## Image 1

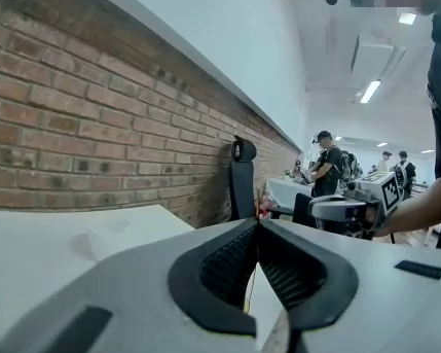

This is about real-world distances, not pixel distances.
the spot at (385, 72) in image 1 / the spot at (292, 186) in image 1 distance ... 2664 millimeters
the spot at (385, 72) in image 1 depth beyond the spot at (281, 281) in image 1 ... 1215 millimeters
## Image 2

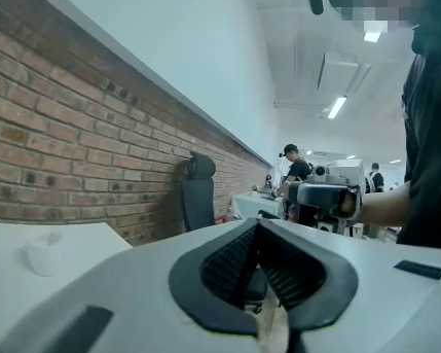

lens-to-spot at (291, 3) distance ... 1056 millimeters
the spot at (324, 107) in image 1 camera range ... 3424 millimeters
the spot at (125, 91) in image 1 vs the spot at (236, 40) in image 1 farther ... the spot at (236, 40) in image 1
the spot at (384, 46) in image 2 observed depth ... 994 millimeters
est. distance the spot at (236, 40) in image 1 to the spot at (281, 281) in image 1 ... 989 millimeters
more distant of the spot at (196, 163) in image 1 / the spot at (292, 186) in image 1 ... the spot at (292, 186) in image 1
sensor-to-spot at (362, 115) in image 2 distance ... 3031 millimeters
